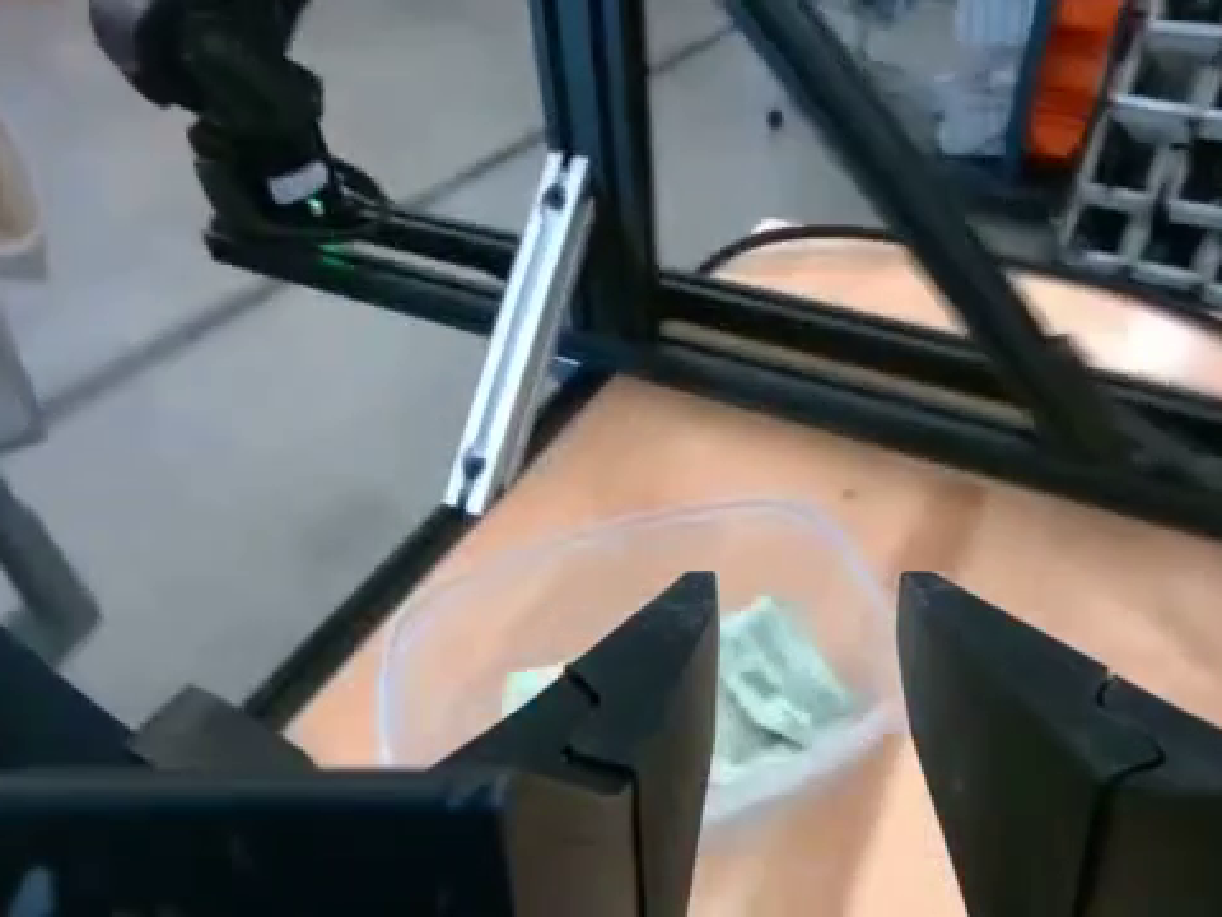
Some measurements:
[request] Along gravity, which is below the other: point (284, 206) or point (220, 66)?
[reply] Point (284, 206)
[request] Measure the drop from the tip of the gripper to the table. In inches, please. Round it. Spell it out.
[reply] Six inches
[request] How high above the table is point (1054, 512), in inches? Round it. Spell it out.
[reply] Zero inches
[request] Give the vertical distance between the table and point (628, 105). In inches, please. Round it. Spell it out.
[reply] Five inches
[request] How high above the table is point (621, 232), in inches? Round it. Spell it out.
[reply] Three inches
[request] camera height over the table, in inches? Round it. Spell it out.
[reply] Ten inches
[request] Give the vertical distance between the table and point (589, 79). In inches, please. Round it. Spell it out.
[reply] Five inches
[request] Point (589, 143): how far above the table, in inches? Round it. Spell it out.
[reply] Four inches
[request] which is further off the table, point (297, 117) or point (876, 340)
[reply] Point (297, 117)
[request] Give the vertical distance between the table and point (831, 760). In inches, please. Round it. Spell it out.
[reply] Zero inches
